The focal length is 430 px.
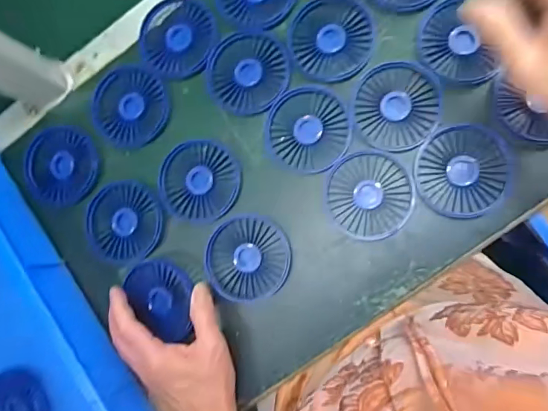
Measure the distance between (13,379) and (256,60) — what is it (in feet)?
1.448

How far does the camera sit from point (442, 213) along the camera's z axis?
0.408 meters

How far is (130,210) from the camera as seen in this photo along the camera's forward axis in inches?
18.73

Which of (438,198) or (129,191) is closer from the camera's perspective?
(438,198)

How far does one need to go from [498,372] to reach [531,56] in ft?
0.648

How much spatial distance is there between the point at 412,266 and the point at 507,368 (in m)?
0.179

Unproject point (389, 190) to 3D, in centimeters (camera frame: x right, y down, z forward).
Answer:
(11.5, -1.4, 42.0)

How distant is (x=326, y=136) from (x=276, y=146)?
0.053 meters

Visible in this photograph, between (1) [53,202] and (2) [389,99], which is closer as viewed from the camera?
(2) [389,99]

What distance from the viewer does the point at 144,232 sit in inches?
18.70

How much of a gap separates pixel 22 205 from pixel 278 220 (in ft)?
0.974

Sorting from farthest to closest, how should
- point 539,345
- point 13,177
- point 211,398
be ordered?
point 13,177
point 211,398
point 539,345

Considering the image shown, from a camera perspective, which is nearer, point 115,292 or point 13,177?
point 115,292

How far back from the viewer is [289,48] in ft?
1.461

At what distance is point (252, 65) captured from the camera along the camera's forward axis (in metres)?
0.455

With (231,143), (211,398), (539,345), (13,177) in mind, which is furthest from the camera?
(13,177)

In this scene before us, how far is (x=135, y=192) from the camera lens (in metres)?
0.476

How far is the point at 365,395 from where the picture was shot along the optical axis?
276mm

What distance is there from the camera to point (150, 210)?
47.2 cm

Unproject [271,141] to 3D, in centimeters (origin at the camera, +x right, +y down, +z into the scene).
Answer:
(-0.2, -6.7, 44.7)

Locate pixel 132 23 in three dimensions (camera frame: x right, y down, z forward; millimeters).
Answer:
(-163, -212, 511)

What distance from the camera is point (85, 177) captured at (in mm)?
487

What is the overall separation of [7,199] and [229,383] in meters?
0.315
